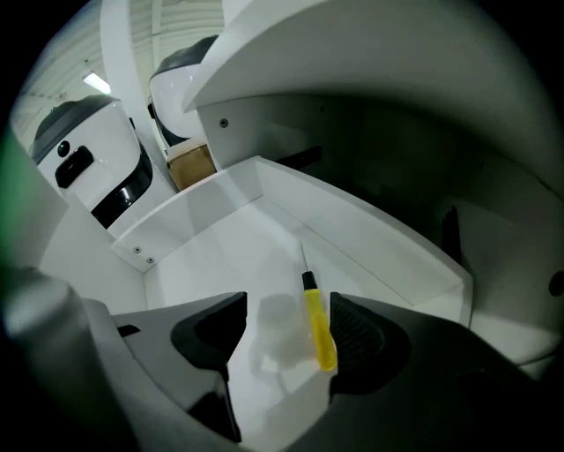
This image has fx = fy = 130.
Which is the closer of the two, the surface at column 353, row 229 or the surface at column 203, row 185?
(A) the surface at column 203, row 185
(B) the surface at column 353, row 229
(B) the surface at column 353, row 229
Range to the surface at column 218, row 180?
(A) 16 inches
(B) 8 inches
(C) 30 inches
(B) 8 inches
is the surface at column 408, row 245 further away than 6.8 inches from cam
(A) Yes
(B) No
(B) No
